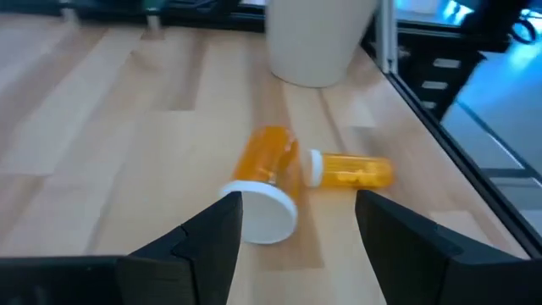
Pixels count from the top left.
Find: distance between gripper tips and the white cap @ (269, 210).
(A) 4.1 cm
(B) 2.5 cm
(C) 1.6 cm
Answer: A
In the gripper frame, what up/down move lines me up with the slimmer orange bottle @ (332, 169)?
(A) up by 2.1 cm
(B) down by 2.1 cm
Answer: B
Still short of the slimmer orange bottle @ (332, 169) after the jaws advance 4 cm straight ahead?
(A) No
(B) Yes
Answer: B
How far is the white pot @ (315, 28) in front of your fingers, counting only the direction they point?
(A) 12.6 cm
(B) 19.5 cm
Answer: B
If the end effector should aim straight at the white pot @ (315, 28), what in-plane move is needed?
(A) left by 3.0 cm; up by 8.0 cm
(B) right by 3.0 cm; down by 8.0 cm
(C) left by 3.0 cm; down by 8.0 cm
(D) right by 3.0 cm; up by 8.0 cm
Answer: D
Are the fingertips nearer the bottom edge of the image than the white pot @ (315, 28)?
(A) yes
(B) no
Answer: A
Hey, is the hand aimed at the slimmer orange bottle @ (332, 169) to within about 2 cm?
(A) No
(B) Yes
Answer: A
